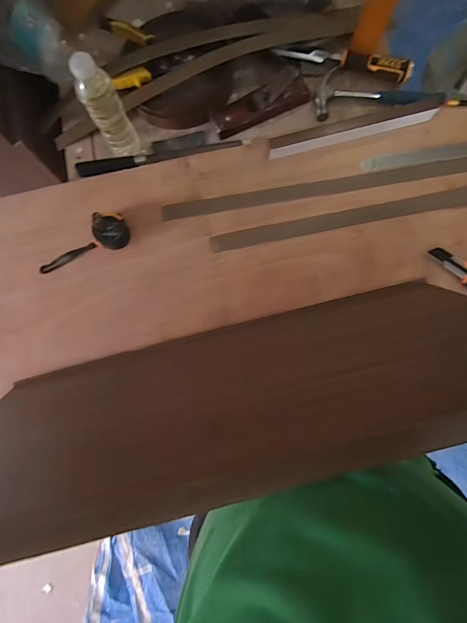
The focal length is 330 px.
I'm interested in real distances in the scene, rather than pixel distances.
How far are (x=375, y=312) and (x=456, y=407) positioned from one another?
15.3 cm

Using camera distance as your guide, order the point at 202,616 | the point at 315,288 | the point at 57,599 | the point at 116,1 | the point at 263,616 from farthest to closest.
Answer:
1. the point at 57,599
2. the point at 116,1
3. the point at 315,288
4. the point at 202,616
5. the point at 263,616

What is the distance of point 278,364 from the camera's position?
0.51 meters

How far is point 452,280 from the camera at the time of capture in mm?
571

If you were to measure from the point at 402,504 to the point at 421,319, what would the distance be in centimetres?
26.3

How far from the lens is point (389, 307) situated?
0.47m

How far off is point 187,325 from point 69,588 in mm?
1384

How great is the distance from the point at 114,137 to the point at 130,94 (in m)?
0.11

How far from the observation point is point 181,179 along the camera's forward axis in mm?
614

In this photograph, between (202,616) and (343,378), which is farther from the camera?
(343,378)

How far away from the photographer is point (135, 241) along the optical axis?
23.40 inches

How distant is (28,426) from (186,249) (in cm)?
39.7

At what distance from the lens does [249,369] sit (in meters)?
0.51

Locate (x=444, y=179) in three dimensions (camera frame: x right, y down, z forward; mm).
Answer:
(391, -245, 614)

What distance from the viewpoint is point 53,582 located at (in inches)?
49.77

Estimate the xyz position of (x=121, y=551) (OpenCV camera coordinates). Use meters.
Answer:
(-0.411, 0.877, 1.212)

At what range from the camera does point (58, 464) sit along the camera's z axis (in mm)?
599

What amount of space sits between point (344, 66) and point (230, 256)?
44.1 cm

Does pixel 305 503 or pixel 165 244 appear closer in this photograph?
pixel 305 503

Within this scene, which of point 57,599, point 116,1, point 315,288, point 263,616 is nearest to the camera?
point 263,616

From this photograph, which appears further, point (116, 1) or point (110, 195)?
point (116, 1)

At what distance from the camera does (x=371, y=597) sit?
0.19 metres

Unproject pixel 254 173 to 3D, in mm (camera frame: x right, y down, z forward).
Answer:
(39, -259, 619)
